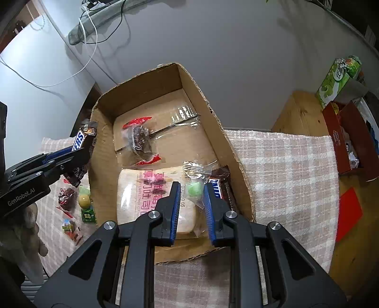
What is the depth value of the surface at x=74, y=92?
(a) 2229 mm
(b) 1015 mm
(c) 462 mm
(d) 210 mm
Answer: c
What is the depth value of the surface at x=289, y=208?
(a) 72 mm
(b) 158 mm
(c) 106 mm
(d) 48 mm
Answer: b
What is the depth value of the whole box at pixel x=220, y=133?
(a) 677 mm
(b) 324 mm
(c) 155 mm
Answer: c
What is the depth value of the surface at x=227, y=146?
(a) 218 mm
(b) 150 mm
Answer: b
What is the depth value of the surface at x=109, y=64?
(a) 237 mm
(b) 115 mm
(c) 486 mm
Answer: c
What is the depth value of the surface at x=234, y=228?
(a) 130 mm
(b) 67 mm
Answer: b
